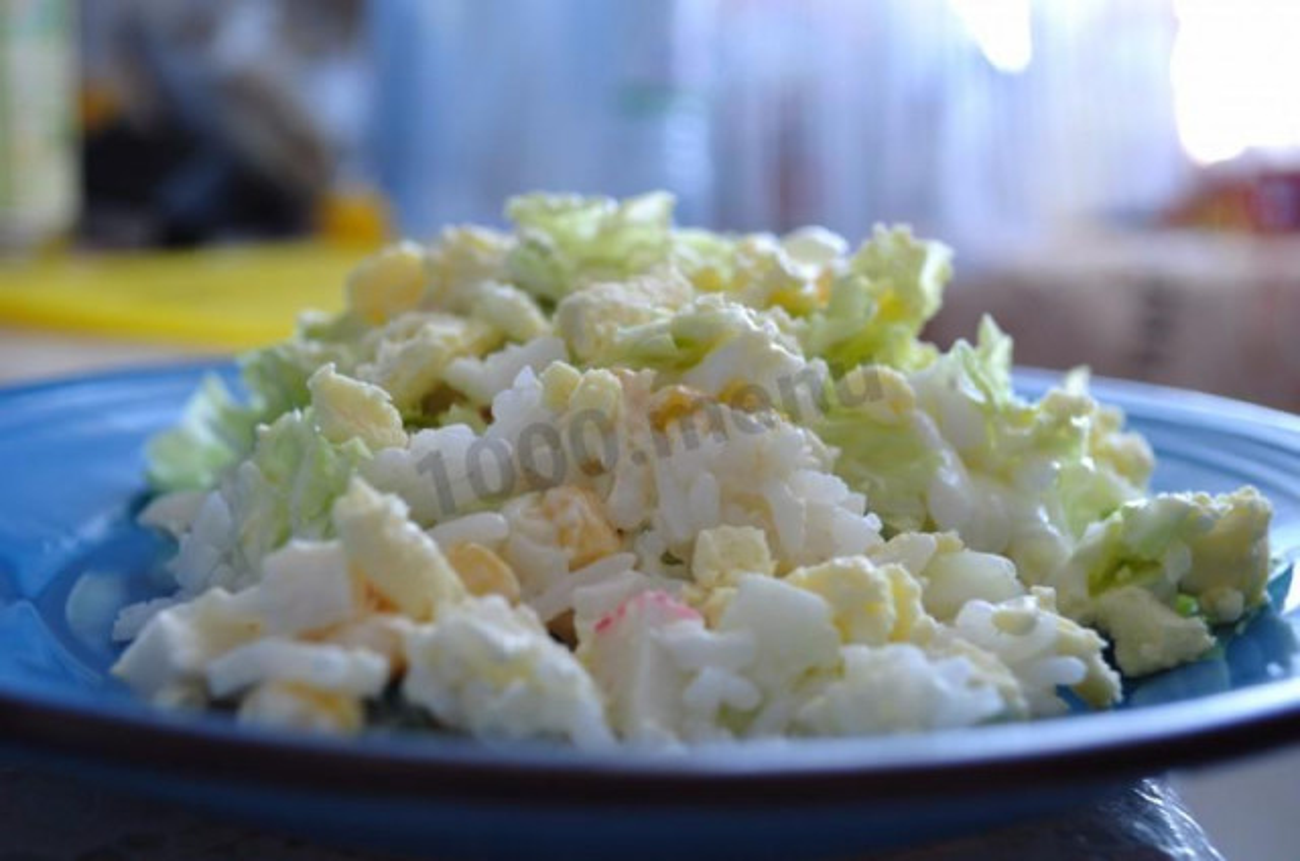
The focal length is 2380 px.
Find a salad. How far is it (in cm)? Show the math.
Position in the image: (667, 502)
Edge pixels: (155, 486), (1268, 518)
Span in pixels = √((1268 - 155)² + (518 - 486)²) = 1113 px
True span ≈ 13.5 cm
Depth = focal length × true span / span in pixels = 2380 × 13.5 / 1113 = 28.9 cm
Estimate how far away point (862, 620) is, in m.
0.263
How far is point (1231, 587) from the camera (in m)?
0.294
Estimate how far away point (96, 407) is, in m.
0.384
